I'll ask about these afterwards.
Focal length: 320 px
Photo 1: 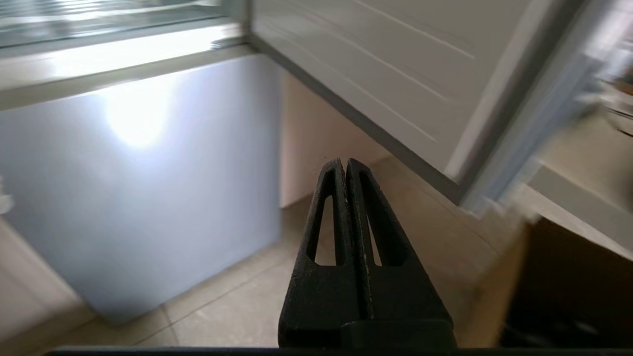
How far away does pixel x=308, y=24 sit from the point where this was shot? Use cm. 53.4 cm
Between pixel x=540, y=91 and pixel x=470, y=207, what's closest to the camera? pixel x=540, y=91
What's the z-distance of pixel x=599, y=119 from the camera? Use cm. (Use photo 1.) 50.8 cm
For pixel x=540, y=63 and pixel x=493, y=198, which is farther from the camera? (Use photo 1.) pixel x=493, y=198
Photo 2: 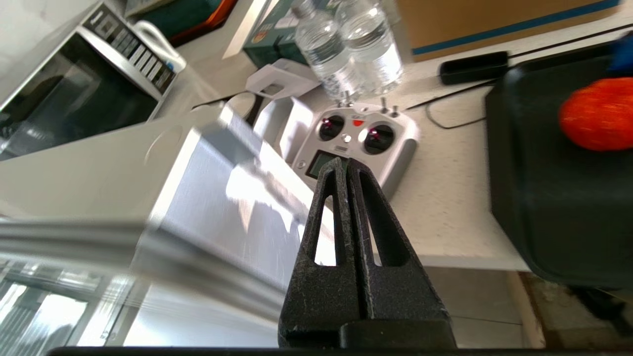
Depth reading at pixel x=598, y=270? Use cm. 31.4 cm
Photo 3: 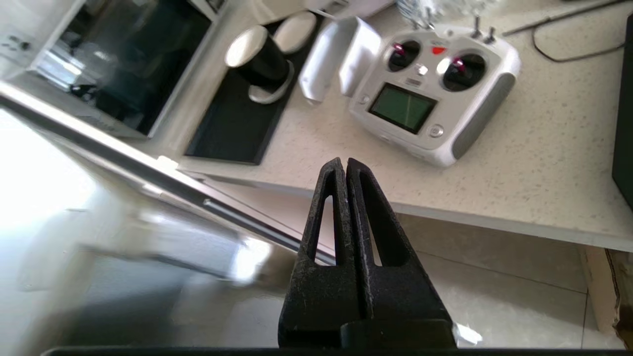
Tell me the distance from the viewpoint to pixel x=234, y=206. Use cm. 84.3 cm
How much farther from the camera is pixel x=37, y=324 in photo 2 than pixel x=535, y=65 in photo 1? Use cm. 30.5 cm
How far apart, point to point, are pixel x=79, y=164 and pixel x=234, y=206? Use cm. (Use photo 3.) 37.0 cm
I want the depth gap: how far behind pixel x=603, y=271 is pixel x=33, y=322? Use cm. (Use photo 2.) 27.9 cm
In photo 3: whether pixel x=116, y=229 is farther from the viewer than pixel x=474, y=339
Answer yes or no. no
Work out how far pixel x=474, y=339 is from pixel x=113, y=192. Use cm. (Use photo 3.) 112.6 cm
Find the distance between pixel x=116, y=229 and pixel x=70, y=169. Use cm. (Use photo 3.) 13.3 cm
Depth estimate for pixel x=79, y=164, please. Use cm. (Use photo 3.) 53.9 cm
